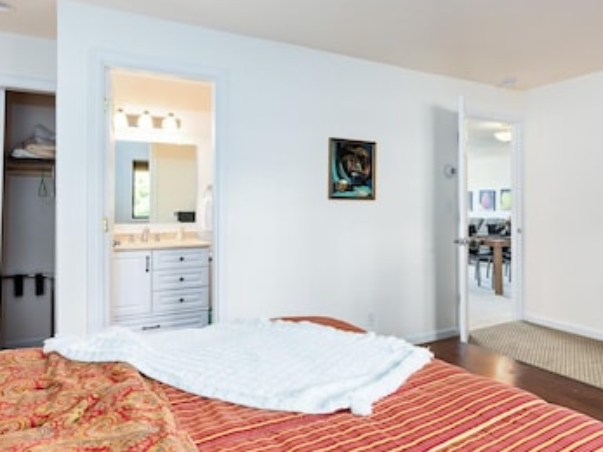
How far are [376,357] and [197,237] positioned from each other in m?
3.81

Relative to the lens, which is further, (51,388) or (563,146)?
(563,146)

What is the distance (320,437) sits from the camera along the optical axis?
1185 mm

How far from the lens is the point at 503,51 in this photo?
351 centimetres

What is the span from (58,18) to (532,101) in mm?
4252

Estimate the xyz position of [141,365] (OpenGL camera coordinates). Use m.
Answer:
(-0.52, -0.46, -1.60)

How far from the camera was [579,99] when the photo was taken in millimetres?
4161

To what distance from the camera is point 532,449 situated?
108cm

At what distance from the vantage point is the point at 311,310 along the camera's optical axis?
366 centimetres

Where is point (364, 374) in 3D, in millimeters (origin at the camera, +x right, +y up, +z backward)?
(216, -494, -1542)

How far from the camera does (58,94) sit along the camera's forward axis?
2.91 meters

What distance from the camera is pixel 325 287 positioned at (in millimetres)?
3730

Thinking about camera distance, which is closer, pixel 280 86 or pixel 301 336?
pixel 301 336

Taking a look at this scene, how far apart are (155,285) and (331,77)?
2.43m

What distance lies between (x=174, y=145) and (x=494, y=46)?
3.39 metres

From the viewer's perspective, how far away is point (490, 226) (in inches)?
346

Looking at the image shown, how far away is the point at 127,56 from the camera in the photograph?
306 centimetres

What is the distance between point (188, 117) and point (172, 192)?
2.77 ft

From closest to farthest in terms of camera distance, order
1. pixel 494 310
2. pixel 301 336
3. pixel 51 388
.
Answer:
pixel 51 388
pixel 301 336
pixel 494 310

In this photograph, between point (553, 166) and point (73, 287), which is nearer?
point (73, 287)

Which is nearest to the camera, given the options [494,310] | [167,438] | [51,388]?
[167,438]

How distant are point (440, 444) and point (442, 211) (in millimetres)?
3375

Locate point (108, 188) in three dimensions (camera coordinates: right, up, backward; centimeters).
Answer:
(-120, 24, -305)
